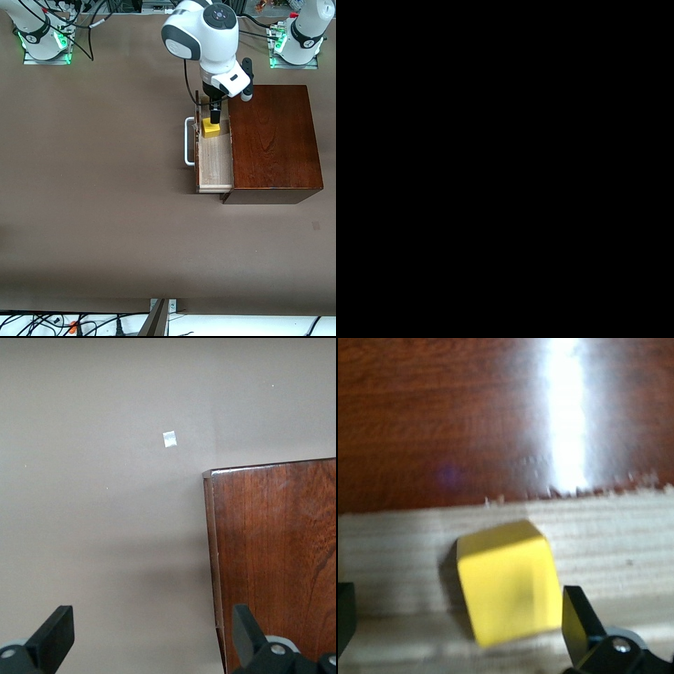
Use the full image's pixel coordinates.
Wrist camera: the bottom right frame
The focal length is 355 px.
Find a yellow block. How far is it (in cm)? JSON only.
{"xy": [509, 581], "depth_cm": 18.1}
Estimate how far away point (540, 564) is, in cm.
18.3
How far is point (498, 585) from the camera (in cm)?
18.1
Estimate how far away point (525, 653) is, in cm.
19.8
